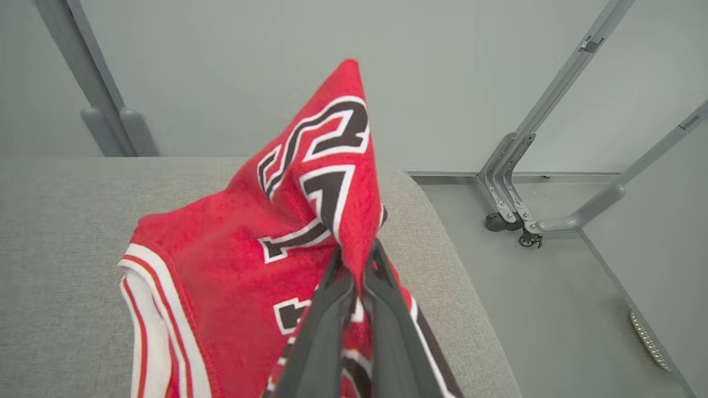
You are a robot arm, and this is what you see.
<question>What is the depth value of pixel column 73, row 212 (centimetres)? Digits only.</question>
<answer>25.5</answer>
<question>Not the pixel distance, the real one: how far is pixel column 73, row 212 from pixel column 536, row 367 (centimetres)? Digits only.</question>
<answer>80.2</answer>
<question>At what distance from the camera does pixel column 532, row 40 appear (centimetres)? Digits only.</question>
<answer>55.4</answer>
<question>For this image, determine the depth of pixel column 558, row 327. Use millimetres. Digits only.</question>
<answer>638</answer>
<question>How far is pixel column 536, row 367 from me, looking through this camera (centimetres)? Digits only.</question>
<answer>57.1</answer>
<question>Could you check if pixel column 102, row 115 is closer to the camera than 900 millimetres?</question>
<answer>Yes.</answer>
